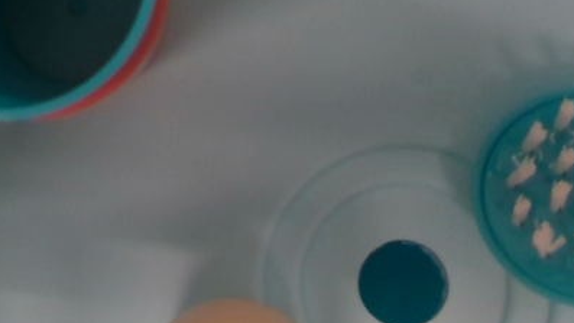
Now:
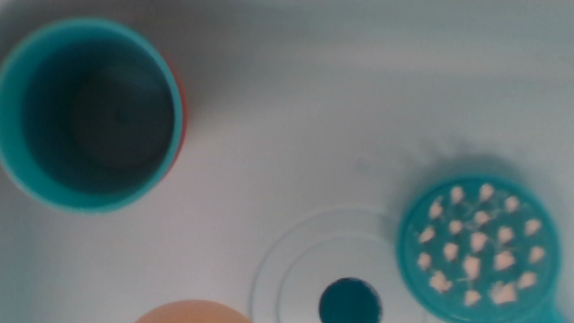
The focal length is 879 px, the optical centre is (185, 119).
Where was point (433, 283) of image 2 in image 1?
[536, 240]
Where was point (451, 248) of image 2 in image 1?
[563, 189]
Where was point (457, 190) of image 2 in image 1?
[569, 106]
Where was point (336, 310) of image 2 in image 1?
[382, 287]
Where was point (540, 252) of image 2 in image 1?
out of view
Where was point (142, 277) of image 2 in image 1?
[111, 242]
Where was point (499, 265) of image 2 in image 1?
out of view
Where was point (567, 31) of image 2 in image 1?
out of view
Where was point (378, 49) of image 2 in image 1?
out of view
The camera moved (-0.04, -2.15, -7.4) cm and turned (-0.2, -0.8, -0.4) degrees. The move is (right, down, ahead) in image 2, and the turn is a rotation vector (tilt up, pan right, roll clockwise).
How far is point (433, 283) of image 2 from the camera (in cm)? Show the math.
Same point in image 1: (536, 240)
Lens distortion: small
Without the rotation = (536, 240) rotated by (0.2, 0.8, 0.4) degrees = (549, 240)
Disparity in x = 549 − 433 = 116 px
Pixels from centre = 549 − 185 = 364 px
Depth = (focal length × move right − pixels from centre × move ahead) ÷ disparity = (879 × (-0.04) − 364 × (-7.4)) ÷ 116 = (-35.16 − (-2693.6)) ÷ 116 = 2658.44 ÷ 116 = 22.9 cm
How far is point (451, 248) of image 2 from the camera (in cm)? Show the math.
Same point in image 1: (563, 189)
Lens distortion: small
Without the rotation = (563, 189) rotated by (0.2, 0.8, 0.4) degrees = (577, 189)
Disparity in x = 577 − 451 = 126 px
Pixels from centre = 577 − 185 = 392 px
Depth = (focal length × move right − pixels from centre × move ahead) ÷ disparity = (879 × (-0.04) − 392 × (-7.4)) ÷ 126 = (-35.16 − (-2900.8)) ÷ 126 = 2865.64 ÷ 126 = 22.7 cm
